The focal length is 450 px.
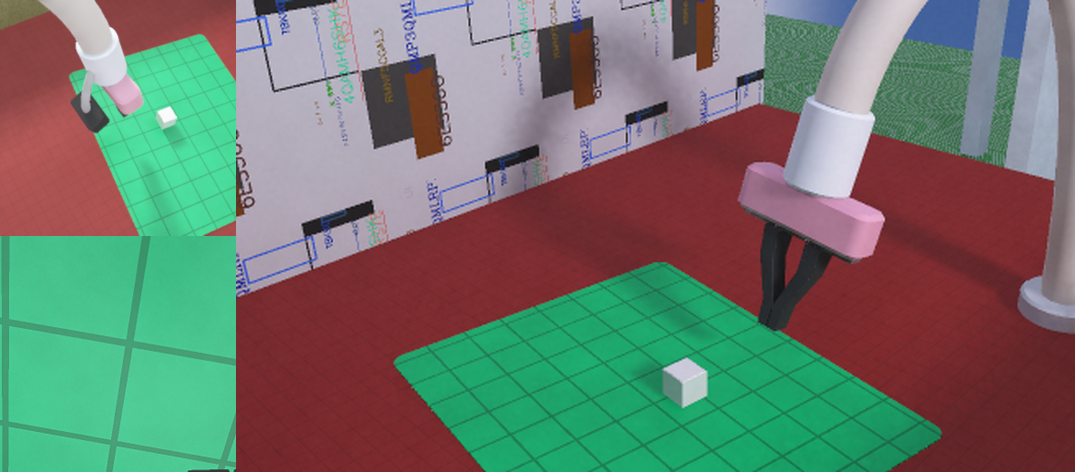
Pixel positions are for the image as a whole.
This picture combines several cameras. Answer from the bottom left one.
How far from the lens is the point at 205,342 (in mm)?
149

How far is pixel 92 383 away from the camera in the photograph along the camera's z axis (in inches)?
6.34

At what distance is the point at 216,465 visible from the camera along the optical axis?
17.0 cm

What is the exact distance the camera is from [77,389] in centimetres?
16.3

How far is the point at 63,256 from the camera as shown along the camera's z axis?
0.467ft
